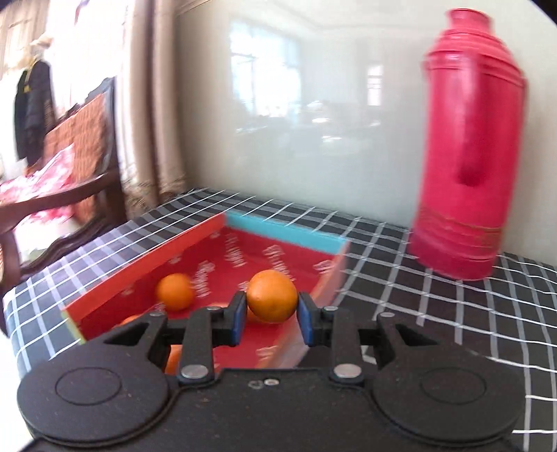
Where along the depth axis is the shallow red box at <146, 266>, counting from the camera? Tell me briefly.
Approximately 24.4 cm.
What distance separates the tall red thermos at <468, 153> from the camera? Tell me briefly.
Estimated at 20.4 cm.
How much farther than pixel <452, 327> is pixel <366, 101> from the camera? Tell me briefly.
18.1 cm more distance.
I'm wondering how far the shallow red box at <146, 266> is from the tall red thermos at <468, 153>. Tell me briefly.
About 35.8 cm.
